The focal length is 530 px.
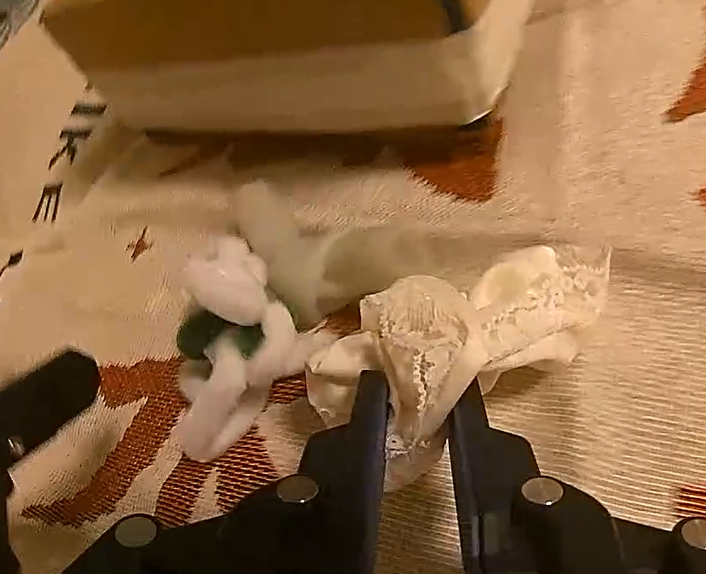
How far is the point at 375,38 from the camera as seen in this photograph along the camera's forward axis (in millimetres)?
159

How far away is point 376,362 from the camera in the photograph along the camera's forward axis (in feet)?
0.421

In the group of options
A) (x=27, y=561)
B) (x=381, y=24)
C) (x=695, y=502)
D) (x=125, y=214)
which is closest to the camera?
(x=695, y=502)

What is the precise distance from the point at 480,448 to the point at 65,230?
0.959 ft

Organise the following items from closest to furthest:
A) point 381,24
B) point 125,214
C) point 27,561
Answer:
point 381,24, point 27,561, point 125,214

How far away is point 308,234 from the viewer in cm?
20.9

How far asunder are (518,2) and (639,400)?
157 mm

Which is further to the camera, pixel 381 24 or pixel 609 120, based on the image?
pixel 609 120

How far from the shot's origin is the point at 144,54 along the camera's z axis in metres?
0.202

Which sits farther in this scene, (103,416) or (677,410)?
(103,416)

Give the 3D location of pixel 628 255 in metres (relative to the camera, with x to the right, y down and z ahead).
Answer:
(0.086, -0.009, 0.149)

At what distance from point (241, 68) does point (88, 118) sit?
0.234 m

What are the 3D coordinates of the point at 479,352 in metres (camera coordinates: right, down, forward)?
(0.029, 0.015, 0.119)

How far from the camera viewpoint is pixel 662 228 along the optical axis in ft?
0.497

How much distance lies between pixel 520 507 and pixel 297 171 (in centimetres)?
18.9

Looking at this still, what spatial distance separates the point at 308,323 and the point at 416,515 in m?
0.076

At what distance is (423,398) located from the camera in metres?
0.115

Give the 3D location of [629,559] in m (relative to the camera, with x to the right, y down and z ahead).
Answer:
(0.041, 0.043, 0.065)

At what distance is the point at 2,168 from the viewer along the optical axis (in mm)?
356

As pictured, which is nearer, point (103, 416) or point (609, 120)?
point (609, 120)

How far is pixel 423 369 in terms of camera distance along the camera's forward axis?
11.7cm

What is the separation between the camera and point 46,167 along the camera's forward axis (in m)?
0.357

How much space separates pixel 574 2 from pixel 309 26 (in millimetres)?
150
